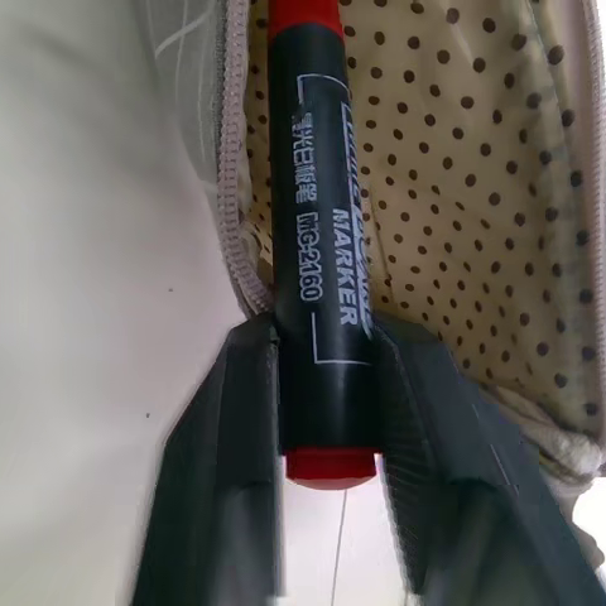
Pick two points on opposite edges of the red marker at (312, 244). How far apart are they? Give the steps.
Physical size ~ 1.7 cm
Endpoints: (273, 246), (362, 242)
Size in the image = sqrt((362 - 273)**2 + (246 - 242)**2) = 89 px
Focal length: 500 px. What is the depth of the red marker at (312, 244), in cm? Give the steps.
Depth = focal length * physical size / size in the image = 500 * 1.7 / 89 = 9.6 cm
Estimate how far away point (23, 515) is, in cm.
13.7
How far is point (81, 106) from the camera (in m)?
0.152
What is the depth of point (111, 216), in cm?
15.9
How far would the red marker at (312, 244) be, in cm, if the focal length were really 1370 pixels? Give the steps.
Depth = focal length * physical size / size in the image = 1370 * 1.7 / 89 = 26.2 cm
